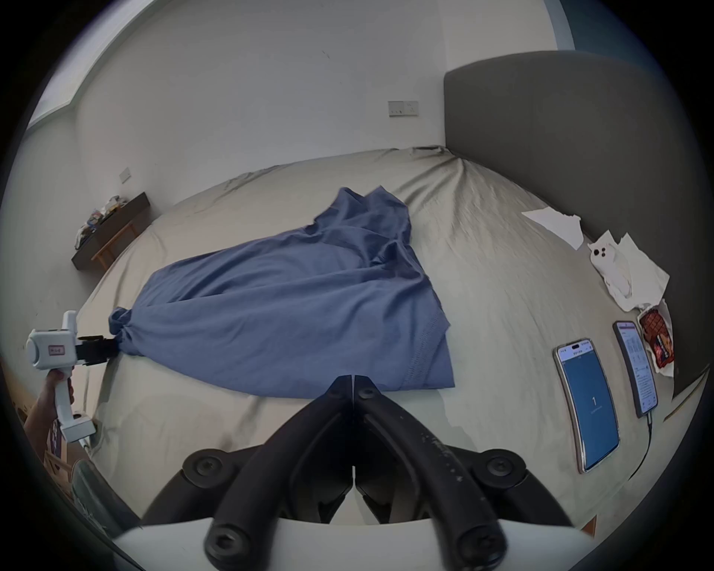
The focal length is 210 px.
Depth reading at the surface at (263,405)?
Approximately 0.178 m.
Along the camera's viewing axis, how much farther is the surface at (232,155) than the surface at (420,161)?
by 0.250 m
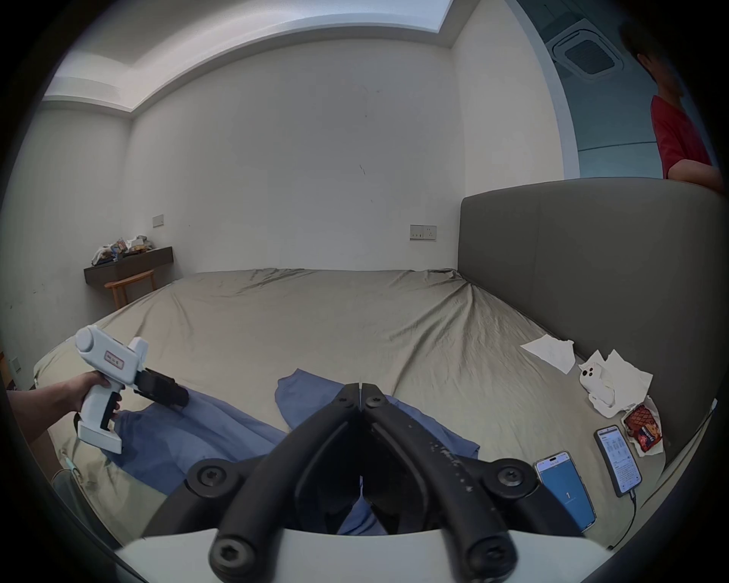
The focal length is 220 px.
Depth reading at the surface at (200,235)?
Approximately 1.312 m.
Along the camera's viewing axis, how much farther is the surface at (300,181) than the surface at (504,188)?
by 0.402 m
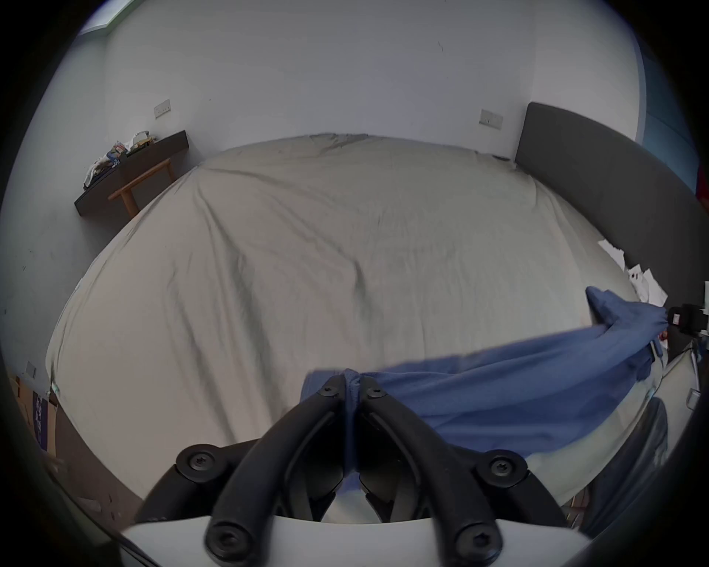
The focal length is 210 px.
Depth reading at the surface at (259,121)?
Approximately 0.931 m.
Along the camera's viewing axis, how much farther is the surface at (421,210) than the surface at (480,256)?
by 0.092 m
